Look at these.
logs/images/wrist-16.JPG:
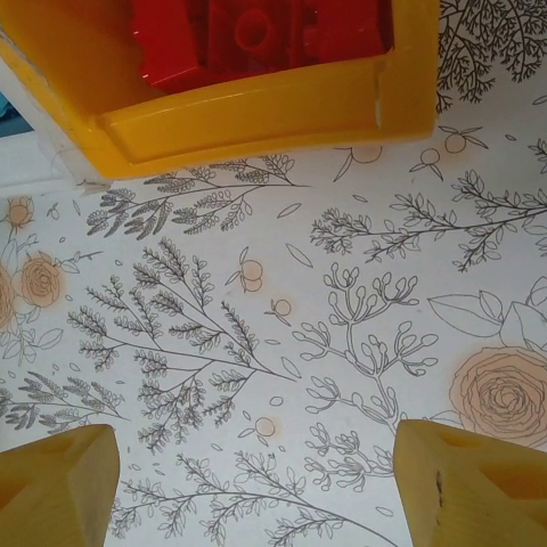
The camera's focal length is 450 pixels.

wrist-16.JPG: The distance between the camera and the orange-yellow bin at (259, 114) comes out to 13.9 centimeters.
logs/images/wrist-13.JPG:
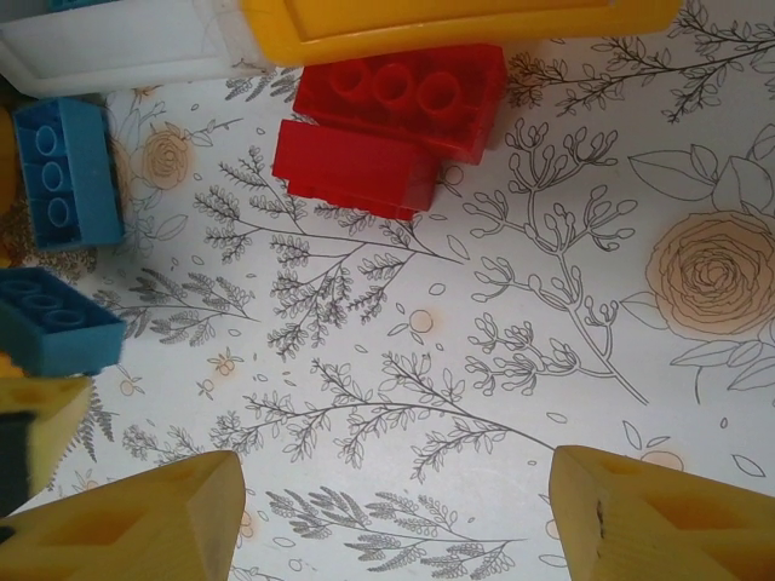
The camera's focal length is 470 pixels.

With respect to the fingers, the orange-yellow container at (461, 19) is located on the right.
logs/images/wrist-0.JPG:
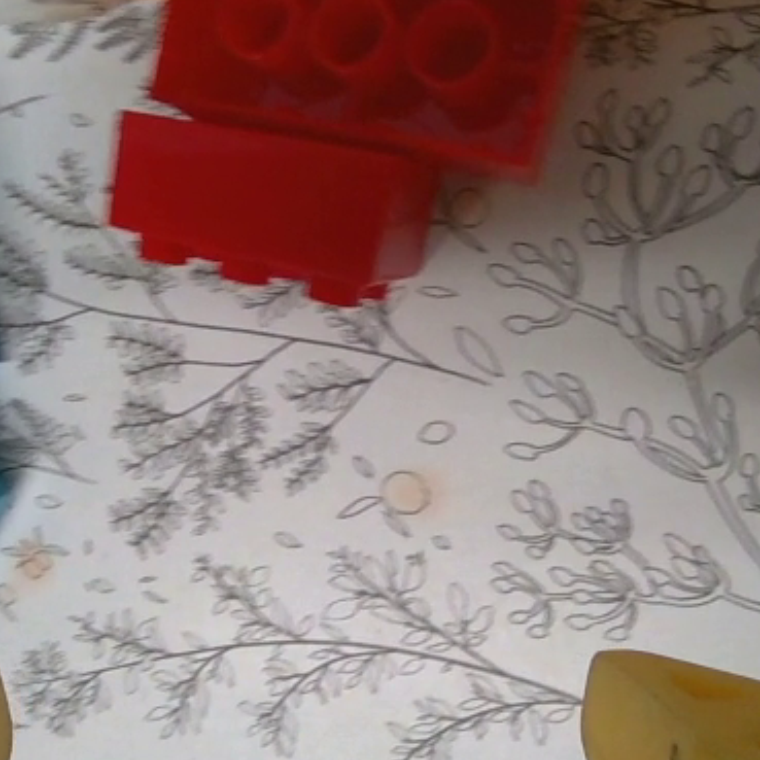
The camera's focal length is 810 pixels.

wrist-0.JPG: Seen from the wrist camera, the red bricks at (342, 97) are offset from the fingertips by 0.8 centimeters to the right.
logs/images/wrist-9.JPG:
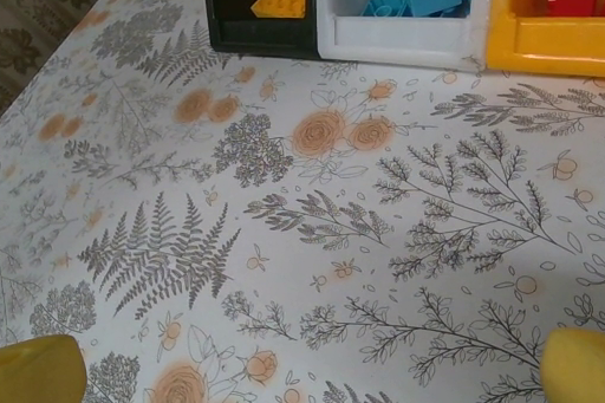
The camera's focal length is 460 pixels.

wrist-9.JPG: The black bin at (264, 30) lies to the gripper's left.
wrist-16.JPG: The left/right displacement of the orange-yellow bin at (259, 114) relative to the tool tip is 0.2 centimeters to the right.
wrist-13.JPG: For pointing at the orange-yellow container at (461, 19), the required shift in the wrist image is up.
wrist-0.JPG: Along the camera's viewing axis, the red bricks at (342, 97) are 12.5 centimeters out.
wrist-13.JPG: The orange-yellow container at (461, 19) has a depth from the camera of 13.1 centimeters.
